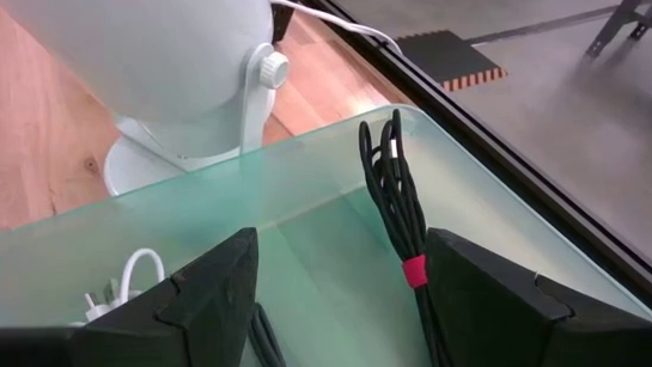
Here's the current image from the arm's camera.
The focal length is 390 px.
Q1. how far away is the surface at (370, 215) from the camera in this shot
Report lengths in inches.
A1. The camera is 10.9 in from the surface at (370, 215).

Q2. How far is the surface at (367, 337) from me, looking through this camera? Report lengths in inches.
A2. 8.6 in or so.

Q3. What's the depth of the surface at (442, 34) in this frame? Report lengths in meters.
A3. It's roughly 2.193 m from the lens.

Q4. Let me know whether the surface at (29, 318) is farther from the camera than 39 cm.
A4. no

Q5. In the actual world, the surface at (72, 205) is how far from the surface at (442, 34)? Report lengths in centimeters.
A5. About 227.8 cm apart.

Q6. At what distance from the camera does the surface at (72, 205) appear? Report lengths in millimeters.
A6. 241 mm or so.

